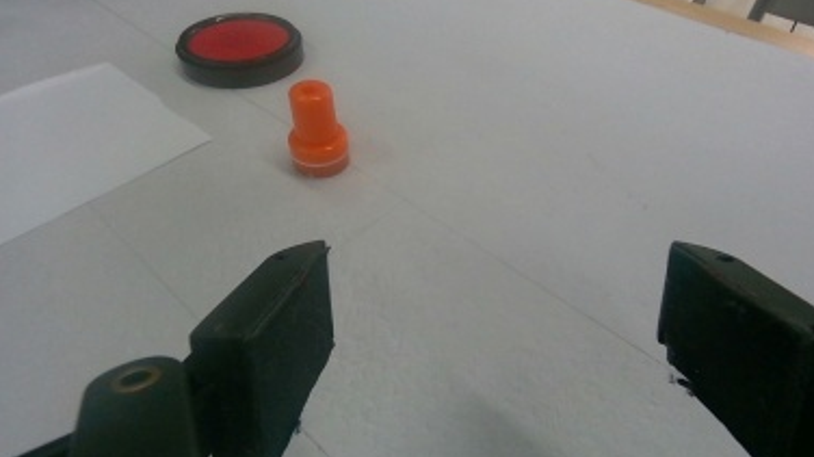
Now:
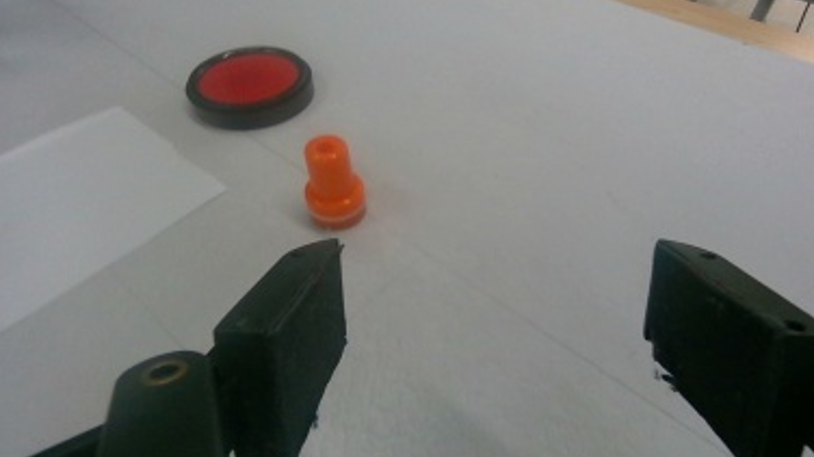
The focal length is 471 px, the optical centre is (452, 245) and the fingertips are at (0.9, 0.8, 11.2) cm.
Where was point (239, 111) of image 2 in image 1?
[227, 68]
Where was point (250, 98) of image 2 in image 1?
[238, 56]
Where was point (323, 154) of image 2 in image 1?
[307, 96]
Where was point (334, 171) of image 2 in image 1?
[318, 114]
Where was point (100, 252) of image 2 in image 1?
[81, 190]
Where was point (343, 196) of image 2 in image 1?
[325, 142]
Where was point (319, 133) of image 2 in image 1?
[304, 78]
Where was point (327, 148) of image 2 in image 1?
[311, 91]
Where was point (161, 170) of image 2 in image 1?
[146, 120]
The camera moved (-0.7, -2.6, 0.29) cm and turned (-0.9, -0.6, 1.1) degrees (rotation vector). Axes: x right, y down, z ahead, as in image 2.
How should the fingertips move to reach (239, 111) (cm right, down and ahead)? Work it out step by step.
Same point in image 1: (227, 68)
Lens distortion: small
Corrected for the turn = (227, 68) rotated by (0.9, 0.6, -1.1) degrees = (228, 65)
Shift in y = 65 - 111 = -46 px
Pixels from centre = 65 - 245 = -180 px
Depth = (focal length * move down - pixels from centre * move ahead) / shift = (471 * (-2.6) - (-180) * 0.29) / (-46) = (-1224.6 - (-52.2)) / (-46) = -1172.4 / (-46) = 25.5 cm
Right of the camera = (x - centre x) * depth / focal length = (239 - 452) * 25.5 / 471 = -11.5 cm
Down from the camera = (y - centre y) * depth / focal length = (111 - 245) * 25.5 / 471 = -7.3 cm
From the fingertips = (right, down, depth) - fingertips = (-11.5, -7.3, 25.5) - (0.9, 0.8, 11.2) = (-12.4, -8.1, 14.3) cm
If I closed now, would that point be between the fingertips? no
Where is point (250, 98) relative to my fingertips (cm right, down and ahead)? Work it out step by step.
Same point in image 1: (238, 56)
Lens distortion: small
Corrected for the turn = (238, 56) rotated by (0.9, 0.6, -1.1) degrees = (239, 52)
Shift in y = 52 - 98 = -46 px
Pixels from centre = 52 - 245 = -193 px
Depth = (focal length * move down - pixels from centre * move ahead) / shift = (471 * (-2.6) - (-193) * 0.29) / (-46) = (-1224.6 - (-55.97)) / (-46) = -1168.63 / (-46) = 25.4 cm
Right of the camera = (x - centre x) * depth / focal length = (250 - 452) * 25.4 / 471 = -10.9 cm
Down from the camera = (y - centre y) * depth / focal length = (98 - 245) * 25.4 / 471 = -7.9 cm
From the fingertips = (right, down, depth) - fingertips = (-10.9, -7.9, 25.4) - (0.9, 0.8, 11.2) = (-11.8, -8.7, 14.2) cm
If I closed now, would that point be between the fingertips? no
